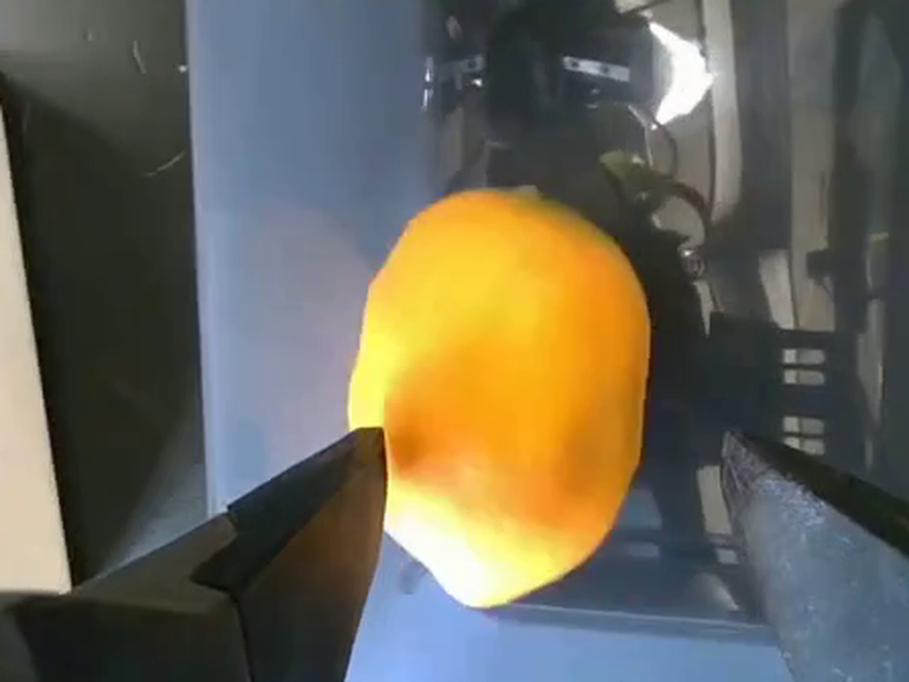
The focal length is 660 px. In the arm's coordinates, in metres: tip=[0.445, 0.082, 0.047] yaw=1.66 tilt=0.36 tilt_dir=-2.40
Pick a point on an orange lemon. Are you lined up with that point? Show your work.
Orange lemon: pixel (509, 393)
Where the gripper would land: (563, 463)
Offset right in the image ≈ -0.007 m
Offset up in the image ≈ 0.013 m
Image right, in the arm's axes = (cos(yaw), sin(yaw)) = (cos(1.66), sin(1.66)) = (-0.089, 0.996)
Image up, in the arm's axes = (-sin(yaw), cos(yaw)) = (-0.996, -0.089)
Move = offset right × image right + offset up × image up = -0.007 × (-0.089, 0.996) + 0.013 × (-0.996, -0.089) = (-0.012, -0.008) m
Goal = tip + move = (0.445, 0.082) + (-0.012, -0.008) = (0.433, 0.074) m
Distance to move = √((-0.012)² + (-0.008)²) = 0.014 m
Lined up (within 0.02 m)? 0.014 < 0.02, so yes
